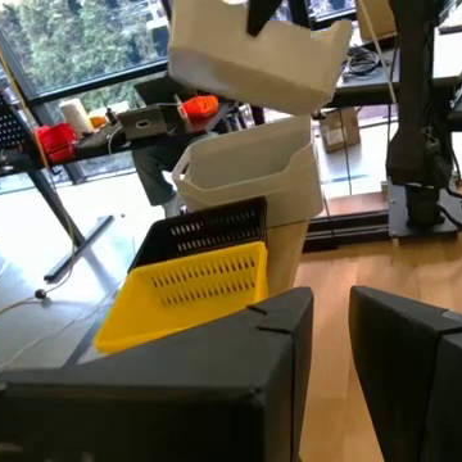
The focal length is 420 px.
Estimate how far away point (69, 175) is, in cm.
391.3
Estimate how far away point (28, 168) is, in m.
2.203
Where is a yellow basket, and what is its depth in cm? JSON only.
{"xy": [180, 293], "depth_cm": 45.9}
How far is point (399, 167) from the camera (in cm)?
65.7
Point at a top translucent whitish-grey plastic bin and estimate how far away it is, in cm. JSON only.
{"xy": [254, 162], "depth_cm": 64.4}
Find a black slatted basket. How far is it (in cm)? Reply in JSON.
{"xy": [222, 226], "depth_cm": 51.2}
